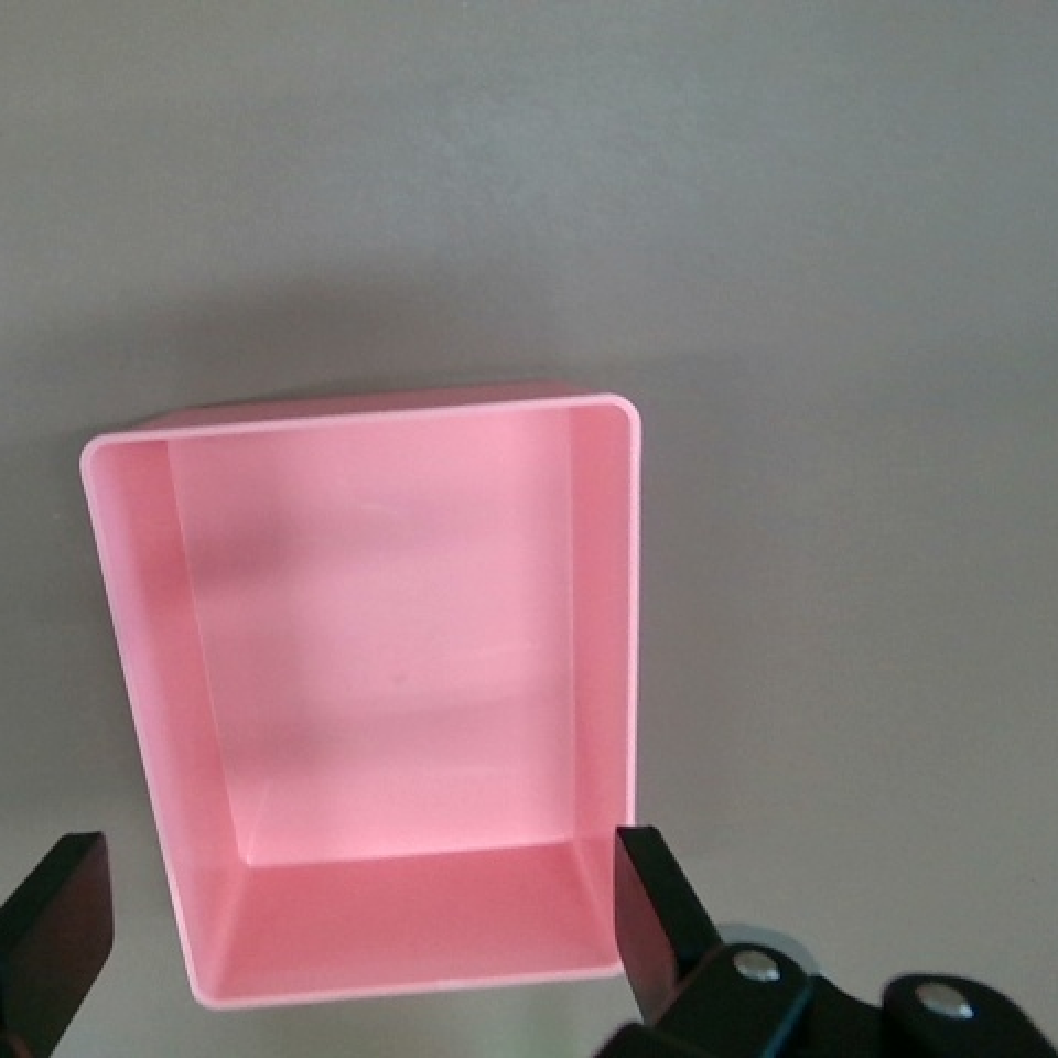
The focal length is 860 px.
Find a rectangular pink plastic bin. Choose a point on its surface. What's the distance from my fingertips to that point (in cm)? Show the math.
Where the fingertips would meet: at (363, 842), depth ≈ 16.4 cm
Rectangular pink plastic bin: at (373, 594), depth ≈ 49.6 cm
Ahead = object depth − fingertip depth = 49.6 − 16.4 = 33.2 cm
Right of the fingertips ≈ -1.6 cm
Down from the fingertips ≈ -2.4 cm
Total distance = √(ahead² + right² + down²) = √(33.2² + (-1.6)² + (-2.4)²) = 33.3 cm
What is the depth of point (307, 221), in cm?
42.5
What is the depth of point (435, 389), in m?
0.453
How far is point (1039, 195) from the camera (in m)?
0.431
